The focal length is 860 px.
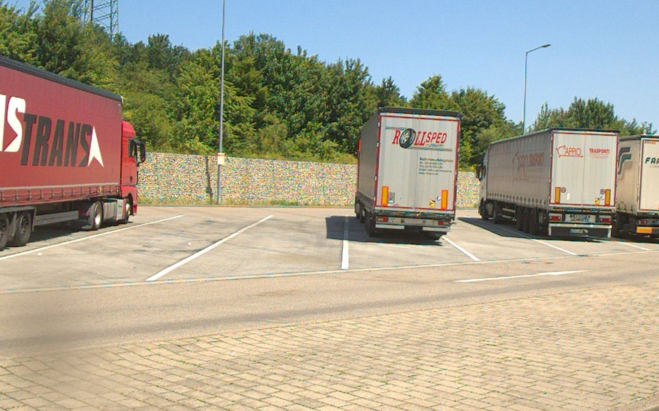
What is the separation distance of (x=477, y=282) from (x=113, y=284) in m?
6.50

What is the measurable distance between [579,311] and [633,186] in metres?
24.0

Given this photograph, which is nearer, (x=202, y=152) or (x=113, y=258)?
(x=113, y=258)

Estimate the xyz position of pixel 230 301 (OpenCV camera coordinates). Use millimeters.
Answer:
(-1430, 1327, 12560)

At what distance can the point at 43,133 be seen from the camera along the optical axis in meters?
21.2

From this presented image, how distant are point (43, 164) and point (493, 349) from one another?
1596 cm

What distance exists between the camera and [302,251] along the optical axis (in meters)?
22.5

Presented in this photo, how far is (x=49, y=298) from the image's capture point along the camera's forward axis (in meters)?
12.7

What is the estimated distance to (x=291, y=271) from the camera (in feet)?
59.4

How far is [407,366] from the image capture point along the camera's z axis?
7263 mm

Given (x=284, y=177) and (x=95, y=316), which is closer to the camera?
(x=95, y=316)

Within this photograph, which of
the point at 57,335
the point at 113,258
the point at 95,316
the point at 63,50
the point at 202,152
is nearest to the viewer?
the point at 57,335

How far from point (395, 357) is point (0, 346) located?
3835 millimetres

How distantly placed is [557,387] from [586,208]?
26.3 metres

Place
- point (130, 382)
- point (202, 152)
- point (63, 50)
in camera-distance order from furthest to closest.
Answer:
point (202, 152), point (63, 50), point (130, 382)

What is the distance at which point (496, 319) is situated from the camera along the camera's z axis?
10001mm

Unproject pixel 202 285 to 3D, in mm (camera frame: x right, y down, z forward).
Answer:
(-2179, 1309, 14926)

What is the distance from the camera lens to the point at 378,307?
38.9ft

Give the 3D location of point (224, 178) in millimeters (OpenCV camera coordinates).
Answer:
(-5932, -1473, 49344)

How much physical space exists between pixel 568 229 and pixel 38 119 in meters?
19.7

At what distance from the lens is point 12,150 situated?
19.4 meters

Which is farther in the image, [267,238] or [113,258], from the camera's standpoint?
[267,238]

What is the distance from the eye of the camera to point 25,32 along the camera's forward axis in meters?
44.9
